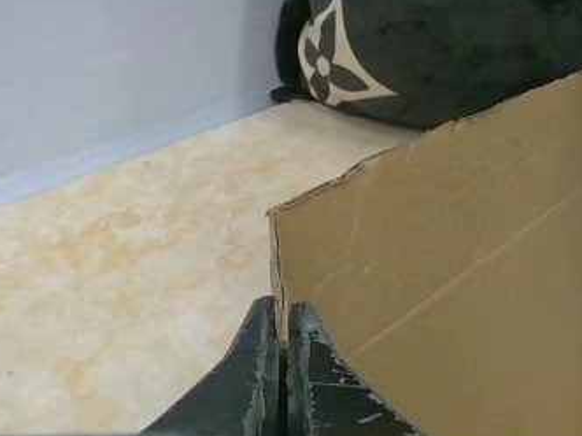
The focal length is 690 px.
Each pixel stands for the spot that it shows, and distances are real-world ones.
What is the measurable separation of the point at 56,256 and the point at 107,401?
0.517 ft

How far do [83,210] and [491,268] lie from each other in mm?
434

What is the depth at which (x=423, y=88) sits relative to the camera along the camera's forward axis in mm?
618

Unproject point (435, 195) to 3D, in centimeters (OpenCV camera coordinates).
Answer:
(4.7, -0.7, 22.3)

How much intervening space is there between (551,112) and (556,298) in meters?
0.093

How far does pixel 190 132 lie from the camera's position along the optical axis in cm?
70.1

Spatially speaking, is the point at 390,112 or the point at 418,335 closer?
the point at 418,335

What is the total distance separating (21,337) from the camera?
50.1cm

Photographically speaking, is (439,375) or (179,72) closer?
(439,375)

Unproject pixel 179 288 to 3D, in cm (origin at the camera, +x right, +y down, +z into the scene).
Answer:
(-8.7, 5.5, 53.7)

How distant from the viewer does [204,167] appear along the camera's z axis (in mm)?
655

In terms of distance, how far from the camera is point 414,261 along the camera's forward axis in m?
0.220

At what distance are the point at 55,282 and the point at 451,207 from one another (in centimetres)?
39.8

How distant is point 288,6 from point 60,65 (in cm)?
23.8

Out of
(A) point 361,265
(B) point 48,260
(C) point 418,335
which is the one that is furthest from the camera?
(B) point 48,260

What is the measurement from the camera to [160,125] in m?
0.700

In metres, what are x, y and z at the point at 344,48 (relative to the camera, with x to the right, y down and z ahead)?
(0.049, -0.156, 0.631)

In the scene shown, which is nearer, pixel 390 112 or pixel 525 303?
pixel 525 303

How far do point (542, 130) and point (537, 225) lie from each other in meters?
0.040

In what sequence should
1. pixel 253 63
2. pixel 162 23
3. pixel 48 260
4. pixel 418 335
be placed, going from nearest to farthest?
pixel 418 335 → pixel 48 260 → pixel 162 23 → pixel 253 63

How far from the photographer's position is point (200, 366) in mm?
480

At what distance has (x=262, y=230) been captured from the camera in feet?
1.924

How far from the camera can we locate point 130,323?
510mm
